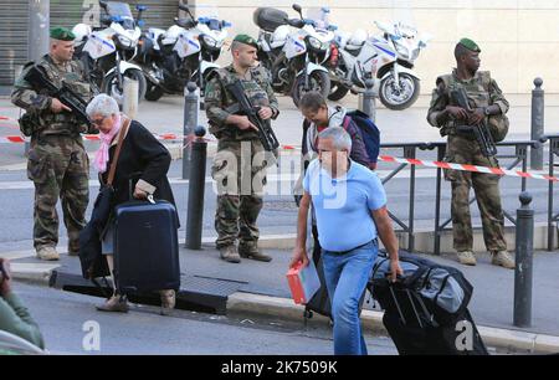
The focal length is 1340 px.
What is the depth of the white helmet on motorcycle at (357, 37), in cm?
2237.5
